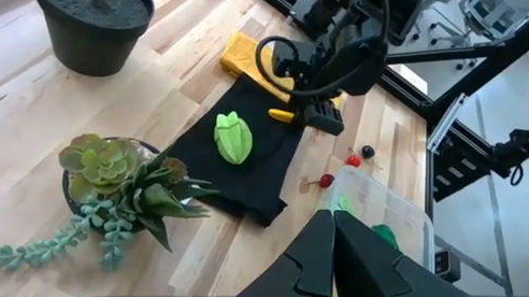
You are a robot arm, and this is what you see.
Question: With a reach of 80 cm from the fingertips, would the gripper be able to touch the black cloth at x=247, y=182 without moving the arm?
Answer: Yep.

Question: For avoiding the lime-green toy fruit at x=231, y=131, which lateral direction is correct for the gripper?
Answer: Right.

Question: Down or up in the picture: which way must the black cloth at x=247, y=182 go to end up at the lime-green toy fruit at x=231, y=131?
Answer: Up.

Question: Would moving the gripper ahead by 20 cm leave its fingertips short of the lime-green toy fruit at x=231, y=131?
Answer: Yep.

